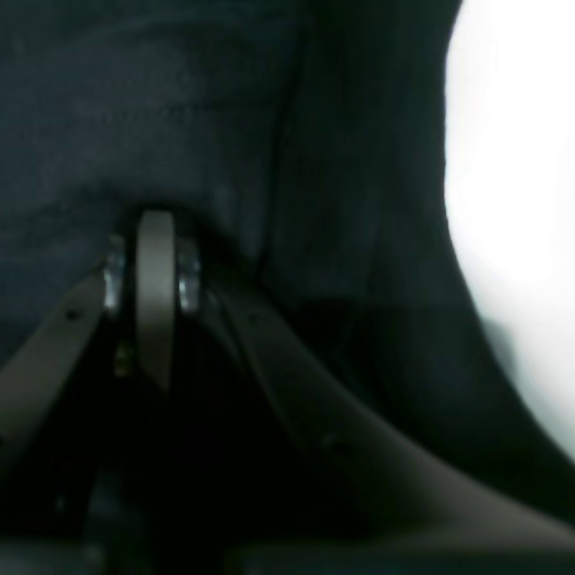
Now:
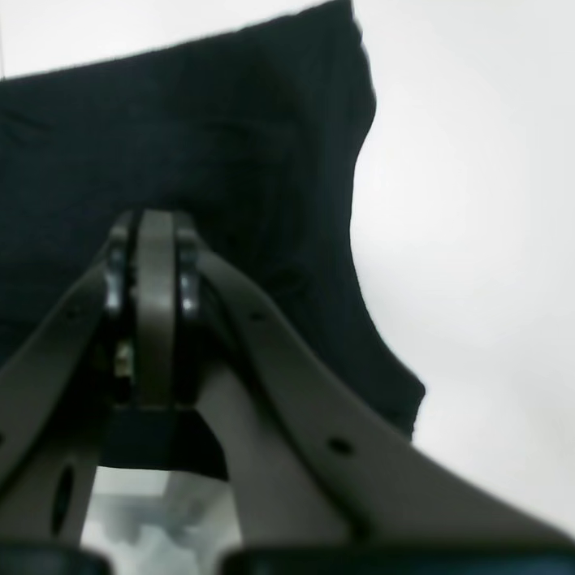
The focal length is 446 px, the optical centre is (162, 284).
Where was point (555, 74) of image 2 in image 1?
out of view
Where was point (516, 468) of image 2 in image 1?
out of view
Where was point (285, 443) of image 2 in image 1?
on the gripper
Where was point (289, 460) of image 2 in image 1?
on the gripper
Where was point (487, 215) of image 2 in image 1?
out of view
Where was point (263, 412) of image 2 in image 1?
on the gripper
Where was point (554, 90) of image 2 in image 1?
out of view
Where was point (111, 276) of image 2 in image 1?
on the gripper
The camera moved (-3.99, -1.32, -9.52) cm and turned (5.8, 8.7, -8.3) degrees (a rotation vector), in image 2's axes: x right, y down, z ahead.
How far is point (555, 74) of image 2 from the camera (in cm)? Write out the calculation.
In image 1: out of view, so can't triangulate
Depth by eye: about 19.1 cm
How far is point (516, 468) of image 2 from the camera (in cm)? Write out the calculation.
In image 1: out of view, so can't triangulate
Depth by eye: about 19.2 cm
